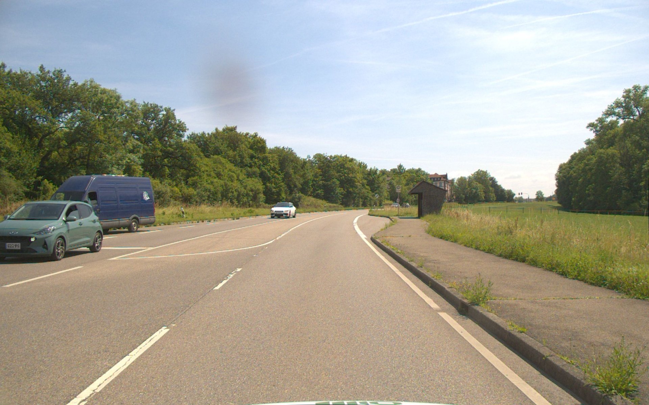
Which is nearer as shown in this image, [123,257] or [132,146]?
[123,257]

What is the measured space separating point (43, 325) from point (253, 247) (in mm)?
11962

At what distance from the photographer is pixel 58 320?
7097mm

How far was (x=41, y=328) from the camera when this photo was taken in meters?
6.54

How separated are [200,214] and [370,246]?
3430 centimetres

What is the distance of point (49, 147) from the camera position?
144ft

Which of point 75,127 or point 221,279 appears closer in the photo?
point 221,279

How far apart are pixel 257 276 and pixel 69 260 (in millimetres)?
6115

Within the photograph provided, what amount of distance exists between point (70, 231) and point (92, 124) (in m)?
34.5

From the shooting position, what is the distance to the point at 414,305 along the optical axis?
26.8 feet

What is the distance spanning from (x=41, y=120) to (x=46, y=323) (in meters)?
43.5

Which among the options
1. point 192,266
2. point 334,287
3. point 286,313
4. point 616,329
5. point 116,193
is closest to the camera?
point 616,329

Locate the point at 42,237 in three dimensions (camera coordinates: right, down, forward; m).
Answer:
(-7.35, 0.93, 13.93)

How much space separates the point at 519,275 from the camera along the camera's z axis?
986 cm

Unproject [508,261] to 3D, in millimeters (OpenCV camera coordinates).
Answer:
(3964, 1323, 12088)

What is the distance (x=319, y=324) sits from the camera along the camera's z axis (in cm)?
684

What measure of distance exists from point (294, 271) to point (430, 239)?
27.8ft

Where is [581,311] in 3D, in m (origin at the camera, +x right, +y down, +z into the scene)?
(3.12, 1.32, 6.76)

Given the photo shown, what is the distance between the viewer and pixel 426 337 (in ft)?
20.4

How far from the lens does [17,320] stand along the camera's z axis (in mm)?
7029

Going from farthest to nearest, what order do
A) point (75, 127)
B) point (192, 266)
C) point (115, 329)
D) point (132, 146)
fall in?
point (132, 146), point (75, 127), point (192, 266), point (115, 329)

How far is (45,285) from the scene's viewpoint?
391 inches

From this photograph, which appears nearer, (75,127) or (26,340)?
(26,340)
